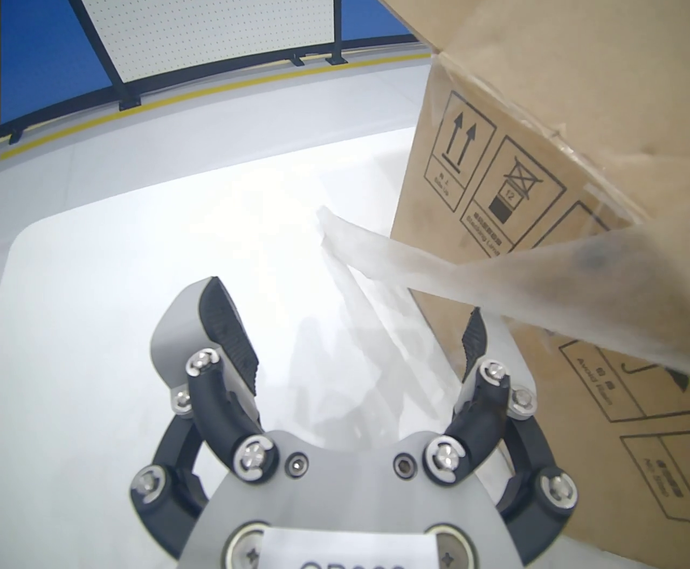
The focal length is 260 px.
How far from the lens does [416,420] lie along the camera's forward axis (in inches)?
7.28

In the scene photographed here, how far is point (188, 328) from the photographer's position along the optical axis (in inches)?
3.06

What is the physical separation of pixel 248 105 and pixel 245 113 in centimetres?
9.6

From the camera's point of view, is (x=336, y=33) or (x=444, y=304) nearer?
(x=444, y=304)

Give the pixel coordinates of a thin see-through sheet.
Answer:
(430, 264)

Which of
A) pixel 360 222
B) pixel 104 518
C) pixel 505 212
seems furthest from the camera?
pixel 360 222

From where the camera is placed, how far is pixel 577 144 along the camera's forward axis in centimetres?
7.9

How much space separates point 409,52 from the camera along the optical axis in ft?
6.93

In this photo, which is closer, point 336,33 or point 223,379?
point 223,379

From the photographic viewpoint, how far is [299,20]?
165.9cm

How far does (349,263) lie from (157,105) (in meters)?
2.12

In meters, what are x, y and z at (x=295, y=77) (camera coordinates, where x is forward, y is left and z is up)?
(1.782, 0.411, 1.483)

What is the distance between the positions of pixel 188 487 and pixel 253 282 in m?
0.19

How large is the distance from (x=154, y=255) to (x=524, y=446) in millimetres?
310

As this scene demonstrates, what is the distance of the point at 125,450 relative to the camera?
6.61 inches

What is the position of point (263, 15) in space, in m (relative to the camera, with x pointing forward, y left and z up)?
(1.549, 0.582, 1.745)

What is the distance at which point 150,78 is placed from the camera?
1528 mm

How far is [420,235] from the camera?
182 millimetres
